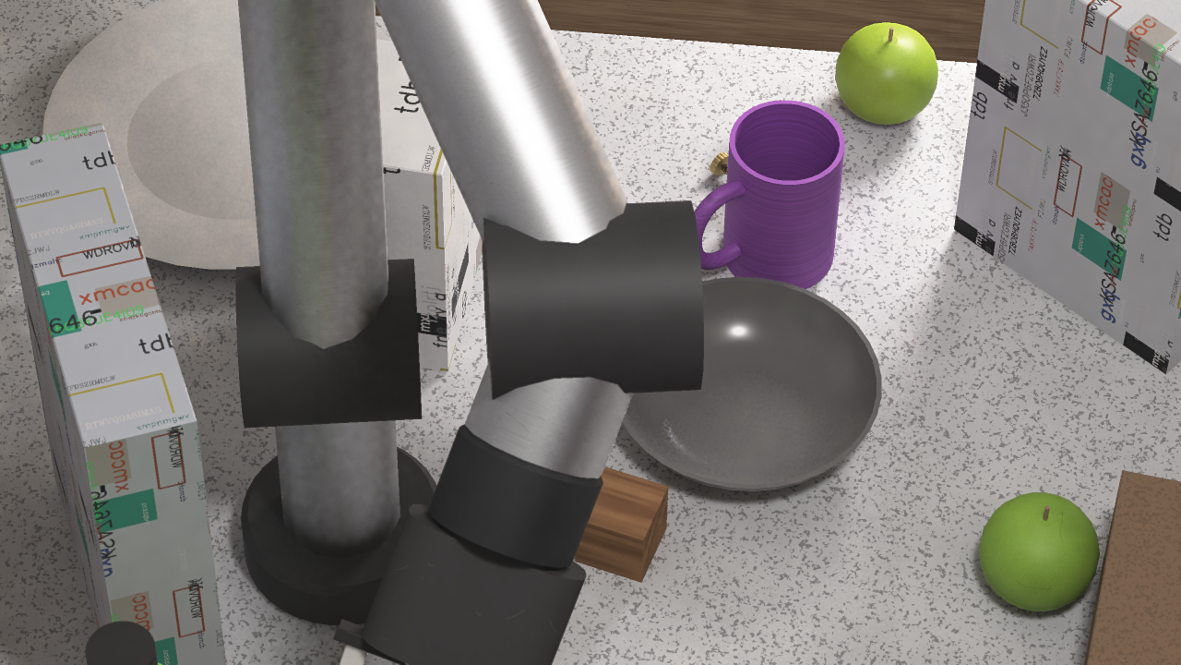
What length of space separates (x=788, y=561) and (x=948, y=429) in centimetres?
13.2

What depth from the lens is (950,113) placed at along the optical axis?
2135 millimetres

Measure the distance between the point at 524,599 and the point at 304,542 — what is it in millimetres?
386

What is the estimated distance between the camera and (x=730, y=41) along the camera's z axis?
2.563 meters

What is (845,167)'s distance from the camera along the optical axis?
210.6 cm

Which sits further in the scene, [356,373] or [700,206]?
[700,206]

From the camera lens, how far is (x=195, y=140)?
2.108m

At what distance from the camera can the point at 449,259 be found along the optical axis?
1.942 metres

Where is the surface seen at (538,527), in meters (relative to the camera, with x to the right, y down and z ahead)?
(-0.022, 0.084, 1.498)

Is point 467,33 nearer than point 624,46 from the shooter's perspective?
Yes

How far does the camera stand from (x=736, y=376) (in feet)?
6.549

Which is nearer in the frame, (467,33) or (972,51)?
(467,33)

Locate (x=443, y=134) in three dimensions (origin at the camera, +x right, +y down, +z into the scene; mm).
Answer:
(-63, -85, 1496)

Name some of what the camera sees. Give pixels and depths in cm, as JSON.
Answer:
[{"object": "cube", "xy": [625, 525], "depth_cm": 188.4}]

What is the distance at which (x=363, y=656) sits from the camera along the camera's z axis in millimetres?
1535

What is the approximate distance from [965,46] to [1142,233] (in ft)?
2.028

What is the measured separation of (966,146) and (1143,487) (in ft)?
0.879

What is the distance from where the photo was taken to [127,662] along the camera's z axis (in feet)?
4.910
